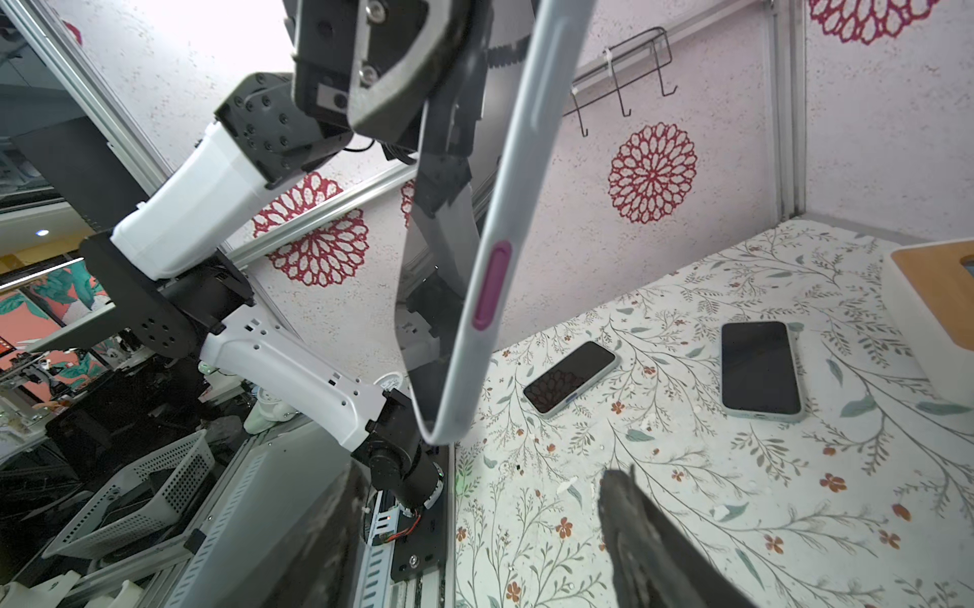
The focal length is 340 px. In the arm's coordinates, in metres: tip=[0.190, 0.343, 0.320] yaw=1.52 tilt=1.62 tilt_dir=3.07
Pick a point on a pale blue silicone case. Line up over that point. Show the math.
Pale blue silicone case: pixel (488, 298)
Spot straight below the gripper: below the picture
Error right in the picture ≈ 0.020 m
Error up in the picture ≈ 0.014 m
Picture right, in the arm's axes = (cos(yaw), sin(yaw)) = (cos(1.52), sin(1.52)) = (0.051, 0.999)
Picture up, in the arm's axes = (-sin(yaw), cos(yaw)) = (-0.999, 0.051)
Move = error right × picture right + error up × picture up = 0.020 × (0.051, 0.999) + 0.014 × (-0.999, 0.051) = (-0.013, 0.021) m
Goal = tip + move = (0.190, 0.343) + (-0.013, 0.021) = (0.177, 0.364) m
Length of the move = √((-0.013)² + 0.021²) = 0.025 m
Already lined up (within 0.02 m)? 0.025 ≥ 0.02, so no
